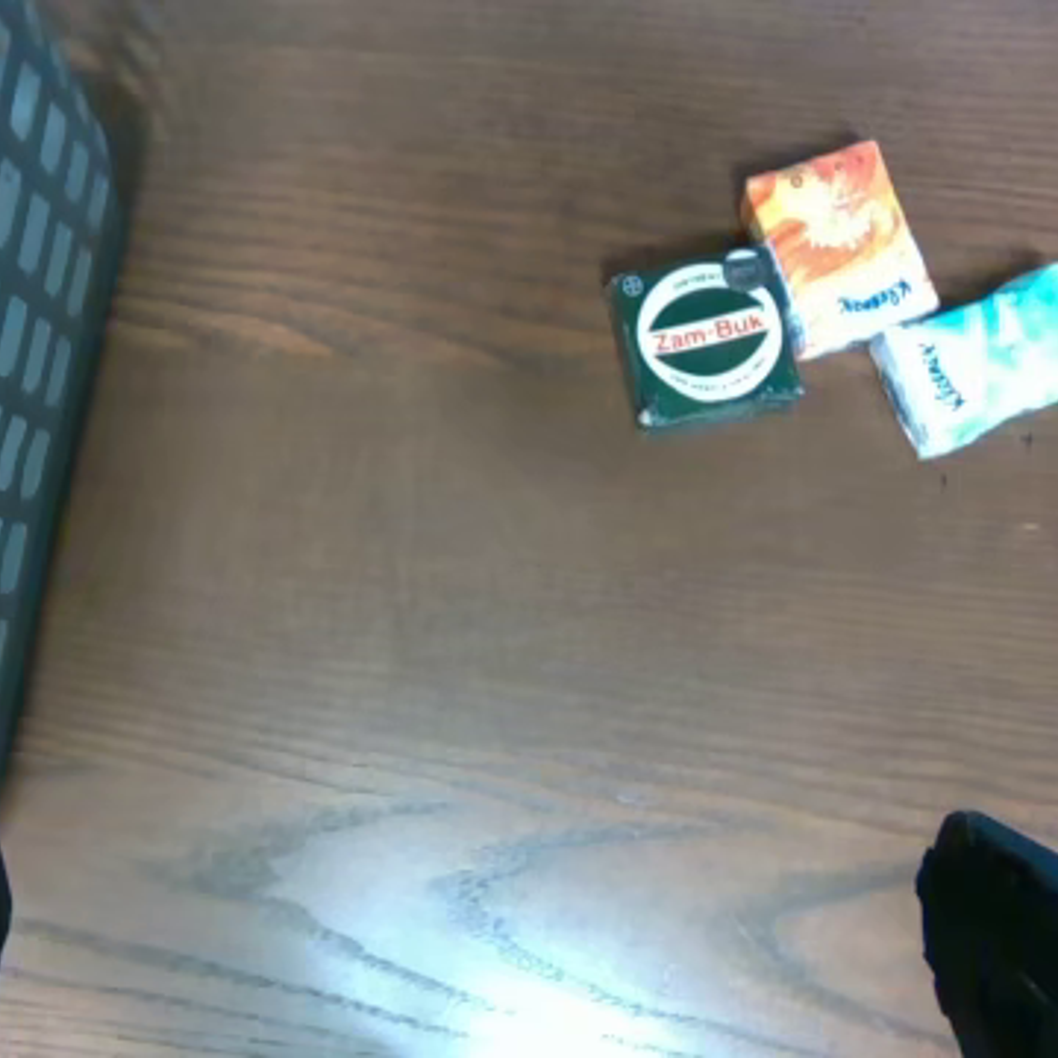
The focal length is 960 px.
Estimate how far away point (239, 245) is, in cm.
41.5
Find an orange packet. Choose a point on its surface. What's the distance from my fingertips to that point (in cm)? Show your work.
Where the fingertips would meet: pixel (445, 868), depth ≈ 9.5 cm
Orange packet: pixel (821, 207), depth ≈ 37.2 cm
Ahead = object depth - fingertip depth = 37.2 - 9.5 = 27.7 cm
Right of the fingertips ≈ 14.4 cm
Down from the fingertips ≈ -16.0 cm
Total distance = √(ahead² + right² + down²) = √(27.7² + 14.4² + (-16.0)²) = 35.1 cm
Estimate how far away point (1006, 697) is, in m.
0.371
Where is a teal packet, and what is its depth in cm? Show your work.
Pixel: (997, 357)
Edges: (971, 306), (1015, 415)
Size in the image = √((1015 - 971)² + (415 - 306)²) = 118 px
Real size ≈ 4.4 cm
Depth = focal length × real size / size in the image = 960 × 4.4 / 118 = 35.8 cm
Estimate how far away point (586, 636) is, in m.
0.385
